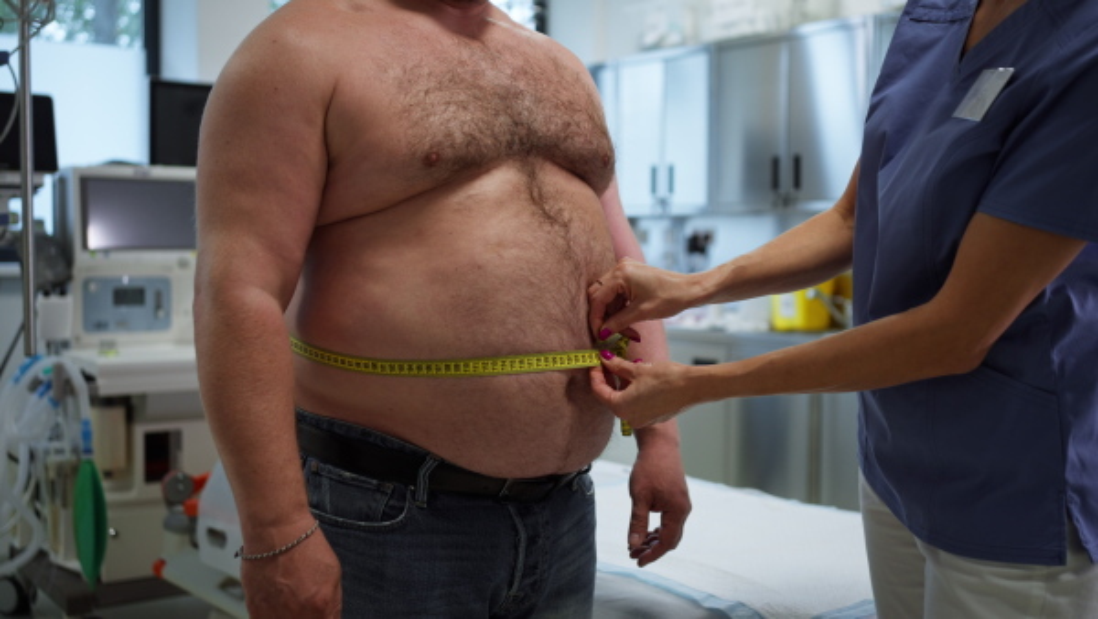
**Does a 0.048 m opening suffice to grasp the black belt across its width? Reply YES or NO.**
YES

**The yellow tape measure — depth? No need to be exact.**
2.1 m

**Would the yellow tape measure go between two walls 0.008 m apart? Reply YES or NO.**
NO

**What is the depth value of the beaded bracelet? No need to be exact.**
1.9 m

